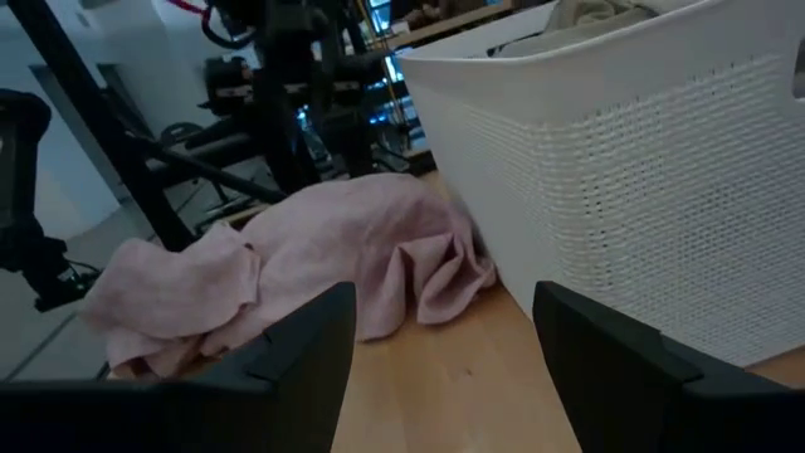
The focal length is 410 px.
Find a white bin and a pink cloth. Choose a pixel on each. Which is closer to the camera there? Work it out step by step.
White bin: at (616, 142), depth ≈ 16.5 cm
Pink cloth: at (367, 230), depth ≈ 40.0 cm
Depths: 16.5 < 40.0
Answer: white bin
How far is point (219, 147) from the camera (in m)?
0.98
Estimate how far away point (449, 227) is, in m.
0.40
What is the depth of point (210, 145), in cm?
99.3
